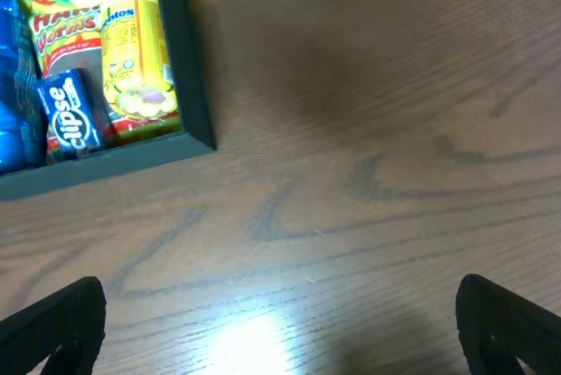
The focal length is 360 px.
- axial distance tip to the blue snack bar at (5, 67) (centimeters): 24
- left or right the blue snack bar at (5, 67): left
